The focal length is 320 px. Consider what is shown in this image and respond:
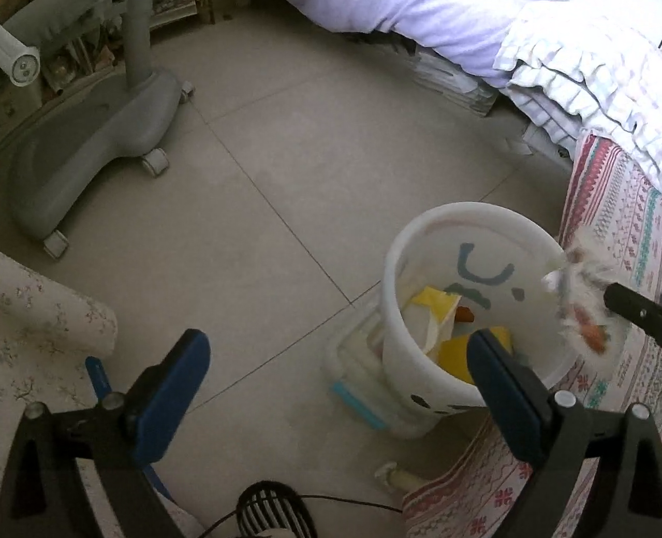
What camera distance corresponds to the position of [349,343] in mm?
384

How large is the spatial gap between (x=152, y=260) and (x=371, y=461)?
52.0cm

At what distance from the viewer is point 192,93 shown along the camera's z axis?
0.76 metres

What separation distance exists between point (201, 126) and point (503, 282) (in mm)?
750

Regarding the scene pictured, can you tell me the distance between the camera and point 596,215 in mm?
269

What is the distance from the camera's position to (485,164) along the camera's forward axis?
70.7 centimetres

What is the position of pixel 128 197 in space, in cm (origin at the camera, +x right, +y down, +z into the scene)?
(-45.9, -15.2, 60.1)

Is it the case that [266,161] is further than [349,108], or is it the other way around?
[349,108]

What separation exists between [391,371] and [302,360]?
216mm

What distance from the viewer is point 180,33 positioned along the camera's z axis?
975mm

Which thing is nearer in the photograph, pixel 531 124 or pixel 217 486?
pixel 217 486

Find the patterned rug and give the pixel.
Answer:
(624, 241)

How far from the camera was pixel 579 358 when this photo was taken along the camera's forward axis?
0.20 m

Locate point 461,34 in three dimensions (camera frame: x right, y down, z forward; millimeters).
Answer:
(269, -475, 482)

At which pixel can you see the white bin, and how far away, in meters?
(480, 311), 0.374 meters

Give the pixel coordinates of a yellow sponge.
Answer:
(459,352)

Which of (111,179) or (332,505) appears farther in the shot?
(111,179)

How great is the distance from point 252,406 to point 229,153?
0.53 metres

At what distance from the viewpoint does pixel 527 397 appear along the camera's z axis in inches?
2.70

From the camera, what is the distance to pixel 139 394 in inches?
2.72
